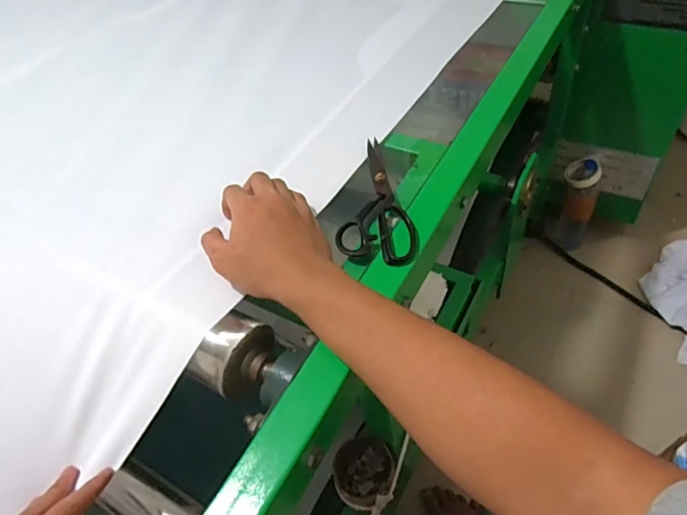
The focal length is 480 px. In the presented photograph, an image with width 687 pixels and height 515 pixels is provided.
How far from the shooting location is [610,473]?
0.276 meters

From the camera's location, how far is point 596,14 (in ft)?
3.292

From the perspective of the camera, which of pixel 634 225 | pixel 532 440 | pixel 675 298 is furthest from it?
pixel 634 225

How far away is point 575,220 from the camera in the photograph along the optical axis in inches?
55.18

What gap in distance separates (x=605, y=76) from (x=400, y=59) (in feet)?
2.273

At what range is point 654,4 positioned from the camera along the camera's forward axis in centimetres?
95.8

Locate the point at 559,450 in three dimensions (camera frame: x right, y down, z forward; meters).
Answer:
(0.134, 0.119, 0.295)

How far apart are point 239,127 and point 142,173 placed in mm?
134

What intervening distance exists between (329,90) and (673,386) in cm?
112.6

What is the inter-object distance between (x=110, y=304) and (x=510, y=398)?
386 millimetres

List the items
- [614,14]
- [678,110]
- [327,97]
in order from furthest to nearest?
[678,110]
[614,14]
[327,97]

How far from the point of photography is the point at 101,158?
65.1 centimetres

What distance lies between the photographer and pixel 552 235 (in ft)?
4.810

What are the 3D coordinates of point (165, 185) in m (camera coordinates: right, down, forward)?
(-0.213, -0.087, 0.586)

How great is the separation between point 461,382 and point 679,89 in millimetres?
1132

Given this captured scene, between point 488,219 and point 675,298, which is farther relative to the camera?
point 675,298

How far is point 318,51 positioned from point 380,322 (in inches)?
20.31

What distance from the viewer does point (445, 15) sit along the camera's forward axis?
778 mm

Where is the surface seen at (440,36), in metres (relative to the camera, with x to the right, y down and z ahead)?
(0.154, -0.351, 0.740)

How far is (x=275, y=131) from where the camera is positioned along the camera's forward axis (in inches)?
25.02

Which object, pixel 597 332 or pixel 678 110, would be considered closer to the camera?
pixel 678 110

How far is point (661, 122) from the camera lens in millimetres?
1137

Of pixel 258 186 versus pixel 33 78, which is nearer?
pixel 258 186
